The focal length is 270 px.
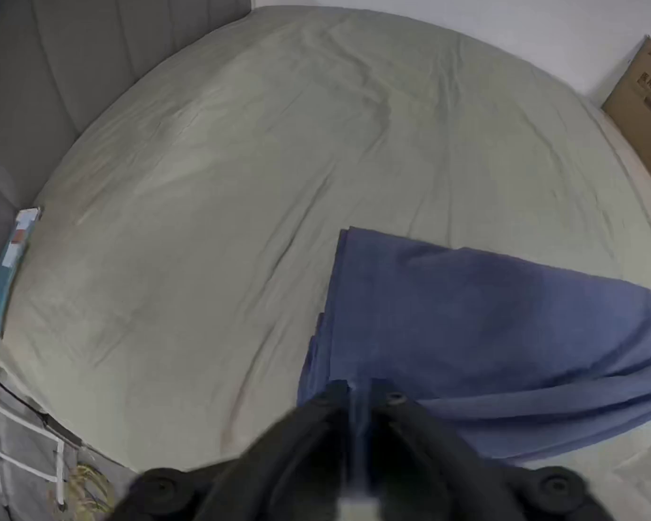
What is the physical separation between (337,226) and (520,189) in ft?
0.700

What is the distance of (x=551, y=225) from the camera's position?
0.701ft

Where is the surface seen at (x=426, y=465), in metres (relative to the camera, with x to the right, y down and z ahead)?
(0.024, 0.052, 0.051)

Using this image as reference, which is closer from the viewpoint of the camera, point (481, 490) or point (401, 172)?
point (481, 490)

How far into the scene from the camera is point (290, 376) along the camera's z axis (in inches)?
5.85

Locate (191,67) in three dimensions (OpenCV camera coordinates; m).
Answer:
(-0.240, -0.331, 0.354)

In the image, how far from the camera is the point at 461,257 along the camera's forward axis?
0.612 ft

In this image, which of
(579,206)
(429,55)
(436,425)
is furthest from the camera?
(429,55)

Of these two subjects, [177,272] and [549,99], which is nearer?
[177,272]

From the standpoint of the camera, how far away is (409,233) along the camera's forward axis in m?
0.198

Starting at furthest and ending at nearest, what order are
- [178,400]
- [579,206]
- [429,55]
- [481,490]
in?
[429,55] → [579,206] → [178,400] → [481,490]

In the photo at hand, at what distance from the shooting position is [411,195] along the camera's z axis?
0.217m

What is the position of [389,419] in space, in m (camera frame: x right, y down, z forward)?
(0.019, 0.049, 0.071)

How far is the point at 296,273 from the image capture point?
180mm

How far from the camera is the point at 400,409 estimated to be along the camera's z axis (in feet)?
0.244

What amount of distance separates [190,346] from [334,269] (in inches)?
4.28

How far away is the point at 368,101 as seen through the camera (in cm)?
29.0

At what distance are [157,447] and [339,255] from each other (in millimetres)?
181

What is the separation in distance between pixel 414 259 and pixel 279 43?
1.613ft

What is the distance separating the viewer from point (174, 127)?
261 millimetres

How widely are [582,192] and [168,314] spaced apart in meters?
0.492

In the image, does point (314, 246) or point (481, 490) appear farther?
point (314, 246)

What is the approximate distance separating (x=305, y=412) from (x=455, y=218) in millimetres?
194
